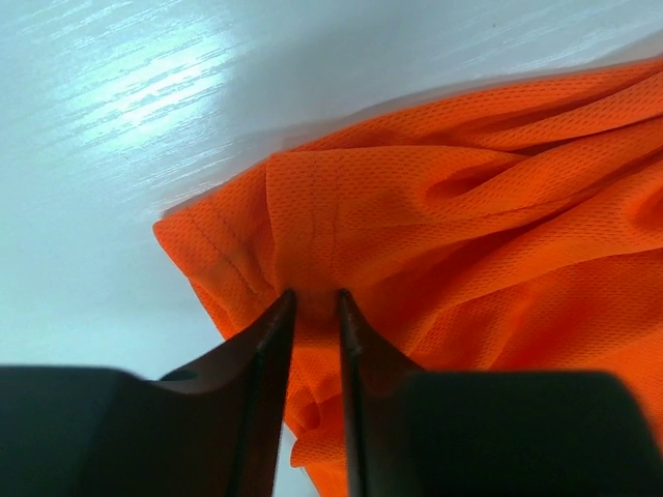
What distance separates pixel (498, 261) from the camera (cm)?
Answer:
13 centimetres.
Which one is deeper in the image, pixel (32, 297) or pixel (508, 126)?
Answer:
Pixel (32, 297).
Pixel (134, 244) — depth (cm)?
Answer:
14 centimetres.
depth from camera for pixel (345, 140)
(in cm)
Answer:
12 centimetres.
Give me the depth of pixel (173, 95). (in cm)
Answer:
11 centimetres.
